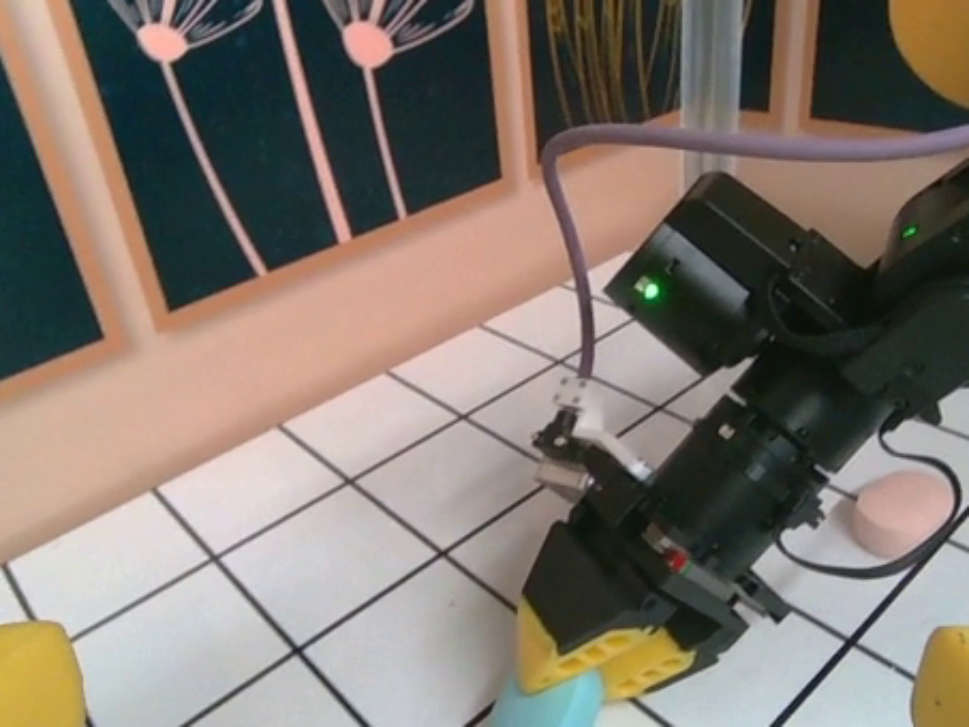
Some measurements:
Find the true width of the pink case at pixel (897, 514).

1.7 in

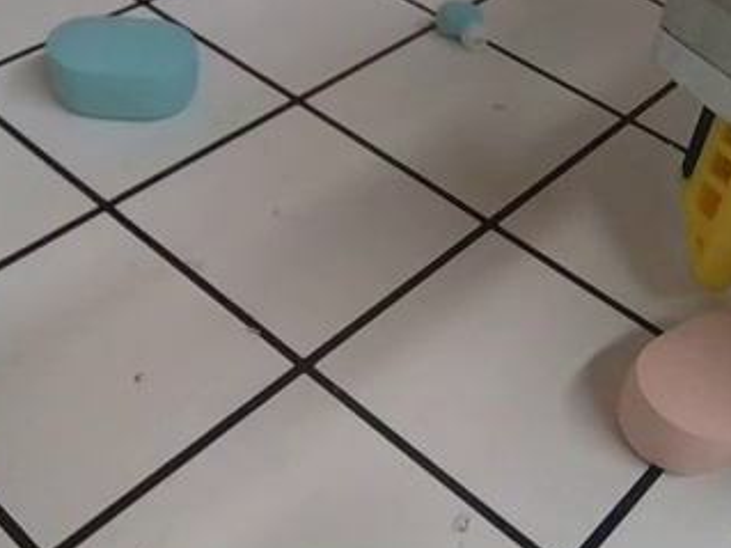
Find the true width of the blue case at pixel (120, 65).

2.2 in

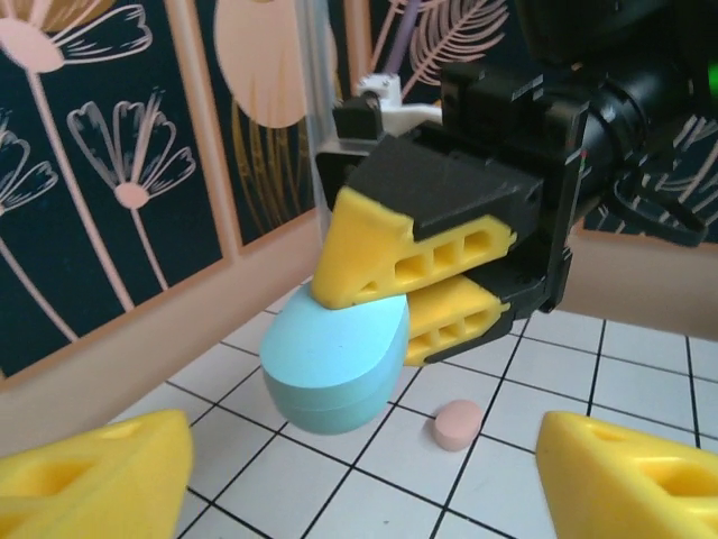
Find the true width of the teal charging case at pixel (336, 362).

1.7 in

